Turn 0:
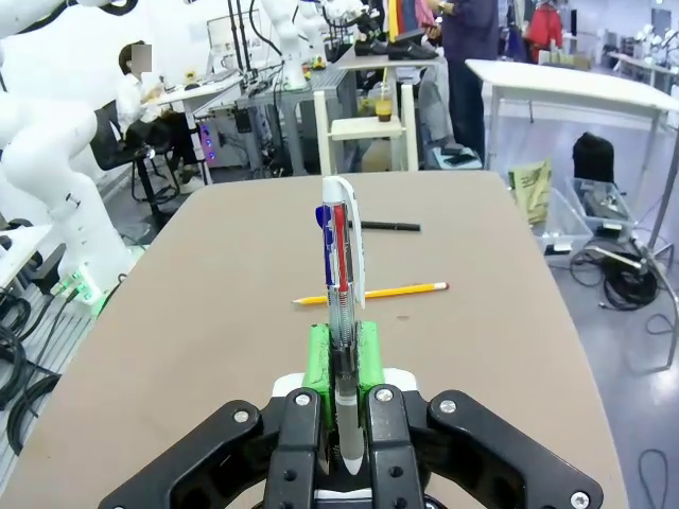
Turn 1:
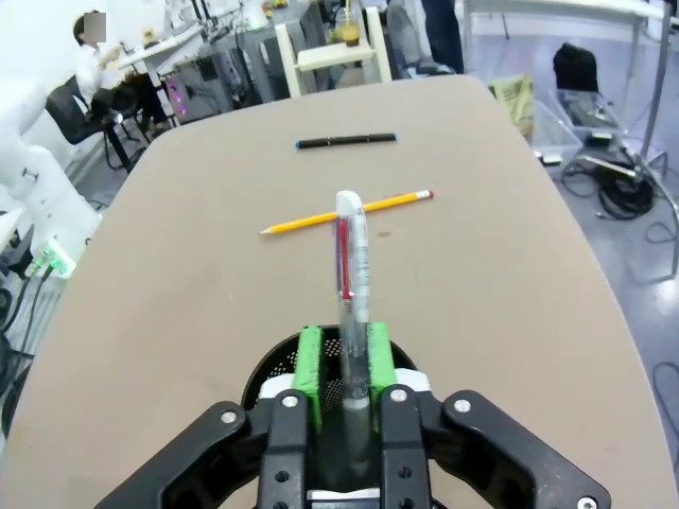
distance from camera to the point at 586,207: 150cm
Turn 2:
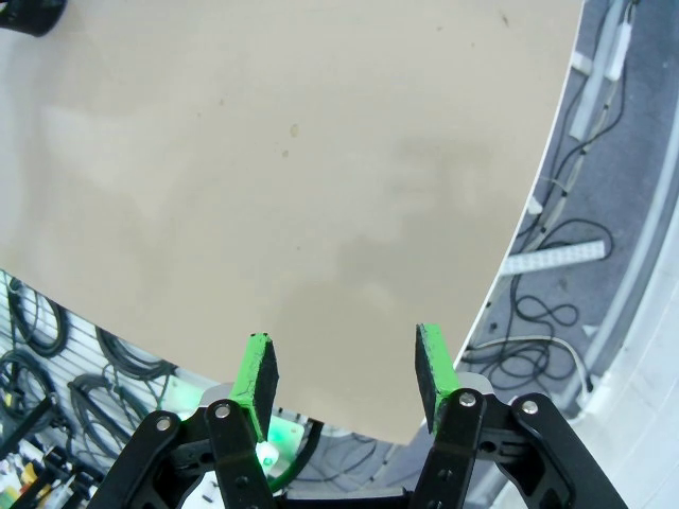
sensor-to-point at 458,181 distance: 33cm
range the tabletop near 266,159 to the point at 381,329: 20cm
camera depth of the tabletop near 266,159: 34cm
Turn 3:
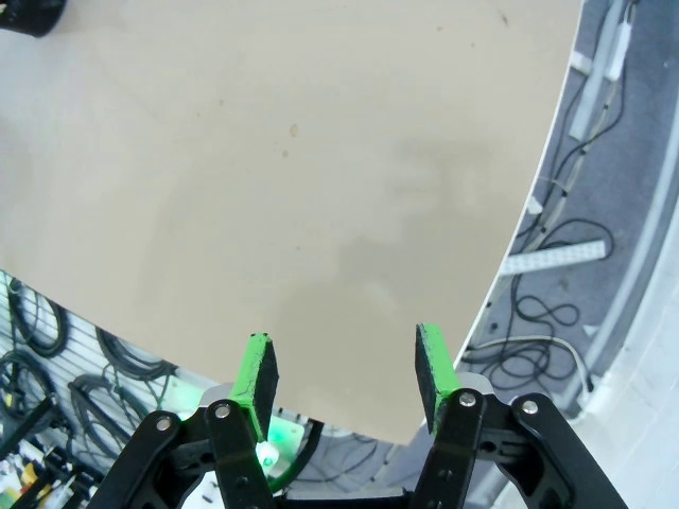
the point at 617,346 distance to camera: 125cm
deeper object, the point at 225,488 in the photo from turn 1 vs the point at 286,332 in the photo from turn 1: the point at 286,332 in the photo from turn 1
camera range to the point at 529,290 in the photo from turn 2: 126cm
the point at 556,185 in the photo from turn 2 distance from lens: 116cm
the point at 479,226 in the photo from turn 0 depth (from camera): 53cm
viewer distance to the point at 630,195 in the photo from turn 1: 146cm
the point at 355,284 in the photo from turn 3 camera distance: 36cm
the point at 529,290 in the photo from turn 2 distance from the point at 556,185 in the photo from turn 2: 38cm
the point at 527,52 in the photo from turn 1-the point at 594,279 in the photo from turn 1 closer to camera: the point at 594,279 in the photo from turn 1
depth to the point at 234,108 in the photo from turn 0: 223cm
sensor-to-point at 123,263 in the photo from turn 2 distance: 39cm
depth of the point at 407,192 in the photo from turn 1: 40cm
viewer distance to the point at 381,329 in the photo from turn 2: 37cm
